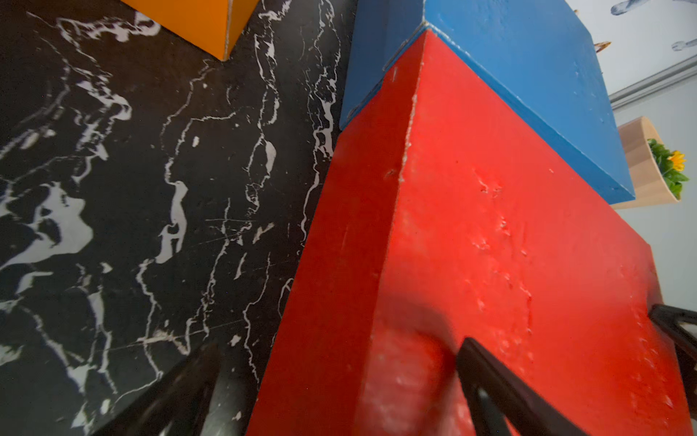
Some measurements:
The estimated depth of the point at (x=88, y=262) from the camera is 5.4 inches.
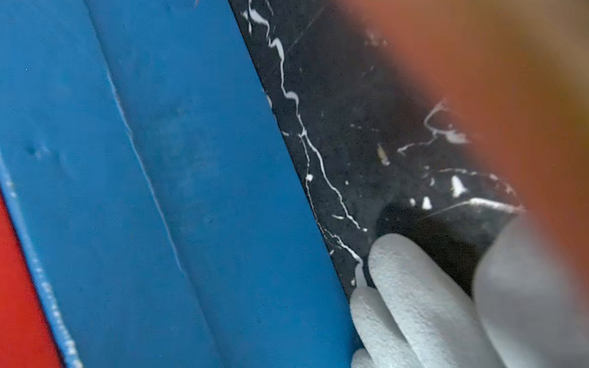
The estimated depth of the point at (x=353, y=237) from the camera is 6.3 inches.
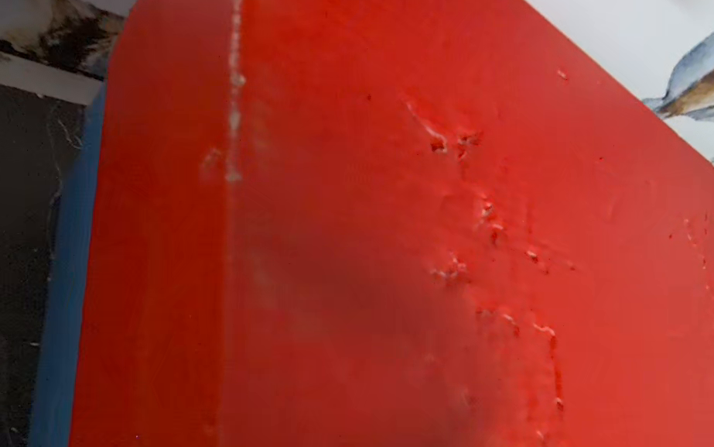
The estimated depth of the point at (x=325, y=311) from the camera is 3.9 inches.
